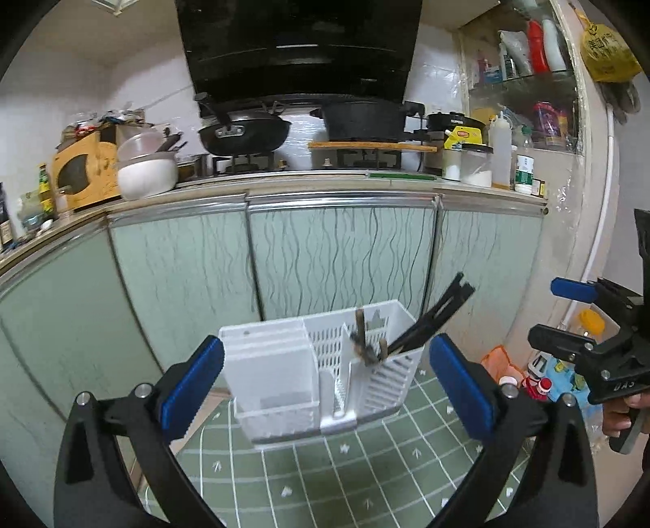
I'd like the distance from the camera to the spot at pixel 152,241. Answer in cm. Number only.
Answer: 54.5
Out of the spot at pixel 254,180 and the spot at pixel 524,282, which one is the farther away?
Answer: spot at pixel 524,282
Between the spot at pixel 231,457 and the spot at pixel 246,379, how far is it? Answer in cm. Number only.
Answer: 16.3
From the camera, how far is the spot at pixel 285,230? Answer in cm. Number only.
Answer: 56.3
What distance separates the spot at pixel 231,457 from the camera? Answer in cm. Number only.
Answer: 27.4
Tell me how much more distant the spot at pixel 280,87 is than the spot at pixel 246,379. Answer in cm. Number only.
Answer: 56.9
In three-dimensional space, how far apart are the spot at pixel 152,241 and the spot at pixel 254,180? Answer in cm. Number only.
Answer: 32.0
